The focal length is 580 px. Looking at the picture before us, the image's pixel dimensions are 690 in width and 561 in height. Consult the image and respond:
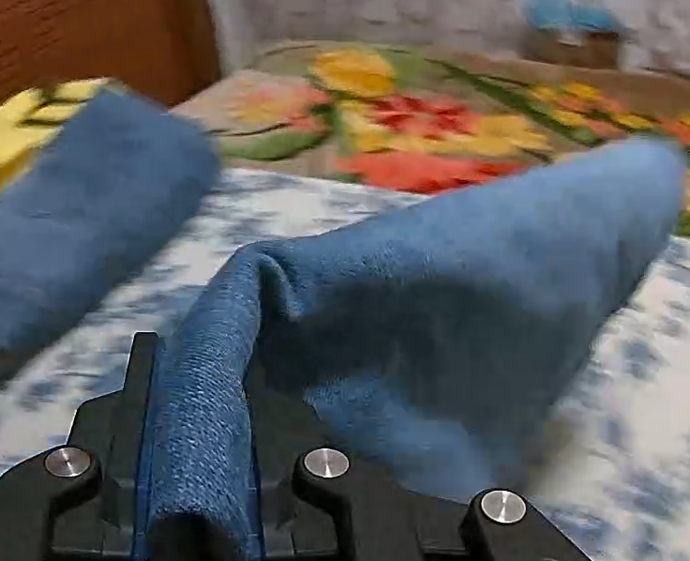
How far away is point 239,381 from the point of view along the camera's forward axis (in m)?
0.106

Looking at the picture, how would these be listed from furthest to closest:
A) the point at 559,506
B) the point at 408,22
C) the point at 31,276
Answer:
the point at 408,22
the point at 31,276
the point at 559,506

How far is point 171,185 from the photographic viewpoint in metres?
0.433

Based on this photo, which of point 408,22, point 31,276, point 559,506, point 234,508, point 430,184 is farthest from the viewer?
point 408,22

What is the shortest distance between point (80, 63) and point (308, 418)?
1.152m

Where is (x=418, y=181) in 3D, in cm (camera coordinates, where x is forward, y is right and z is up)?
(97.2, 12.6, 16.0)

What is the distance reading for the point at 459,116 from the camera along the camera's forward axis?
1.155m

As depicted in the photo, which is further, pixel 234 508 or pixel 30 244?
pixel 30 244

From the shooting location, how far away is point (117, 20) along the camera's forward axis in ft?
3.595

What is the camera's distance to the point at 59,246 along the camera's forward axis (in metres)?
0.361

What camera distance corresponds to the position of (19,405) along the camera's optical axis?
0.317 metres

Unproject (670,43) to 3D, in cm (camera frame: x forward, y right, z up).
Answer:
(167.0, 116.2, 72.5)

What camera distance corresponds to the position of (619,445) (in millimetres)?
288

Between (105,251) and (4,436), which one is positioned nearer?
(4,436)

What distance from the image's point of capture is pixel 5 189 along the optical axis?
16.98 inches

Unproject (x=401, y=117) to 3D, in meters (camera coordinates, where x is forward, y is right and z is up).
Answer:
(1.169, 0.124, 0.323)

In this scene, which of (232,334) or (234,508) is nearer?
(234,508)

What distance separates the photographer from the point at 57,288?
13.69 inches

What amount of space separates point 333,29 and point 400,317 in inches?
85.71

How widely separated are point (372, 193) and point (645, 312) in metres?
0.229

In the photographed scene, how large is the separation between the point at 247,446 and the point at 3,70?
1.035m

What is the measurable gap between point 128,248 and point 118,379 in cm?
10.5

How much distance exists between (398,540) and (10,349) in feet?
1.074
